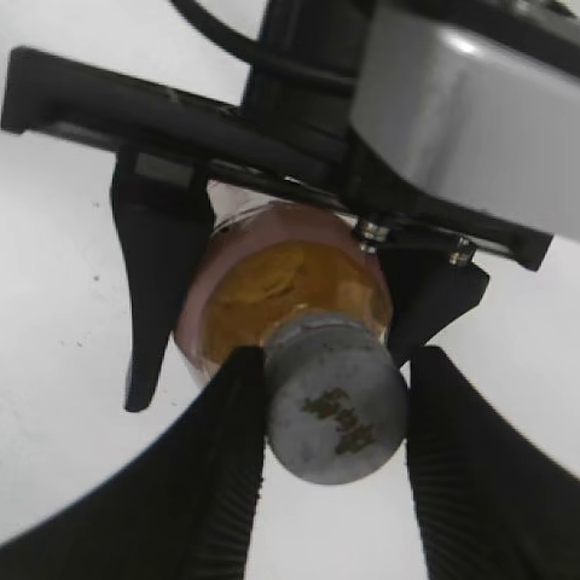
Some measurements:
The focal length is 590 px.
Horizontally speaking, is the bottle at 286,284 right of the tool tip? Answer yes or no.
no

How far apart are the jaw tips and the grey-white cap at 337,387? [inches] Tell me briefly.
Straight-line range from the fingertips to the grey-white cap at 337,387: 0.5 inches.

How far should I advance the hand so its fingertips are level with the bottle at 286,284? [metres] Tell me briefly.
Along the tool axis, the bottle at 286,284 sits beyond the tool tip by 0.031 metres.

